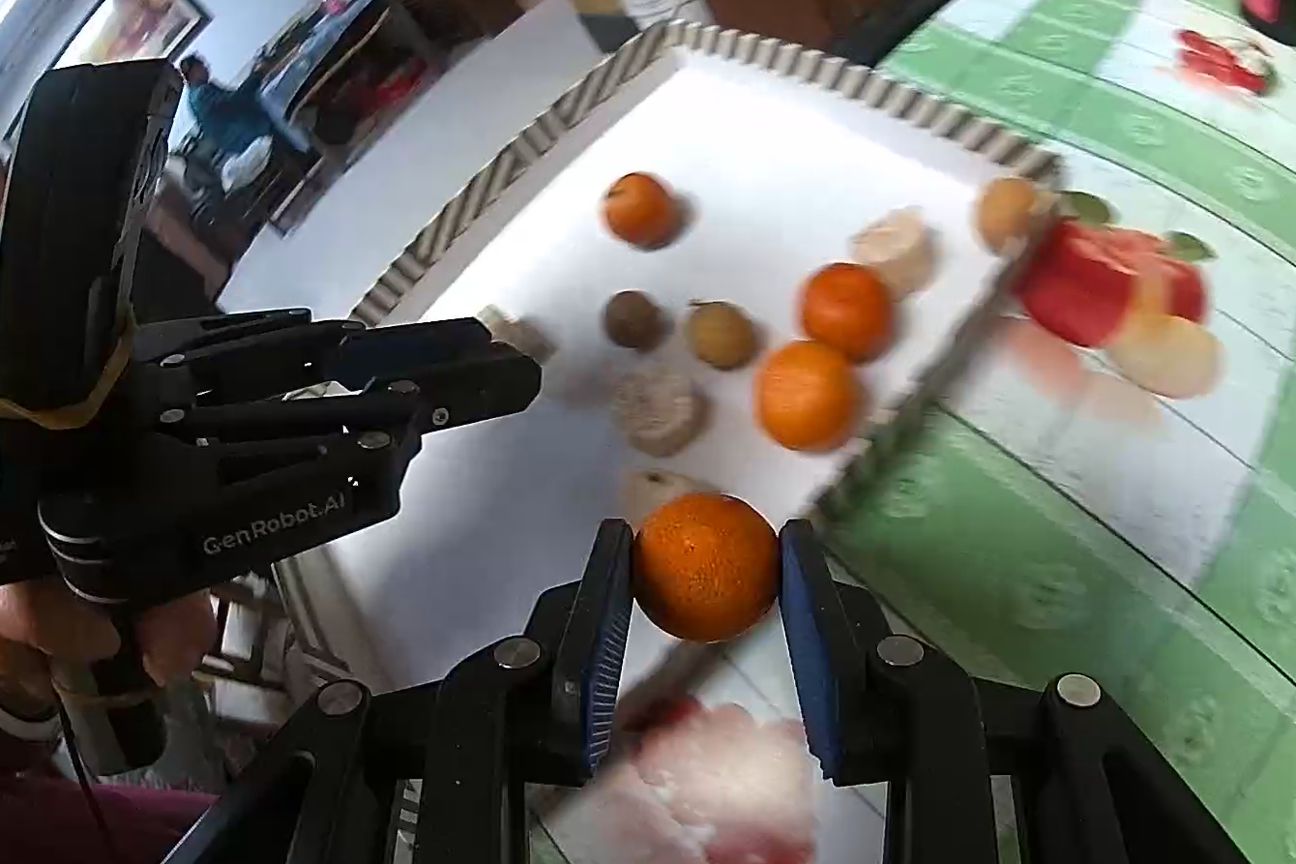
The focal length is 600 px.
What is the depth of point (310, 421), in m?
0.119
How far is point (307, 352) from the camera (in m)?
0.163
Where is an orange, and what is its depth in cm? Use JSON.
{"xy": [707, 579], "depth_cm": 10.8}
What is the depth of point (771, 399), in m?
0.177
